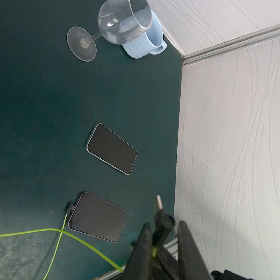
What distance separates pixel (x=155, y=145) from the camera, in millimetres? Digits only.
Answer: 591
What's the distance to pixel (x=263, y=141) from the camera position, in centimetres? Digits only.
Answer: 53.9
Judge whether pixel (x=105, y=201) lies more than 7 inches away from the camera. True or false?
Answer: true
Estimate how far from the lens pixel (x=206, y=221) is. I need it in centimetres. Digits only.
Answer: 62.4
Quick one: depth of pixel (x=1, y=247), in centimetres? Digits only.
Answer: 30.5
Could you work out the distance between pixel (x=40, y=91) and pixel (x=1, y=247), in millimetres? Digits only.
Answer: 244
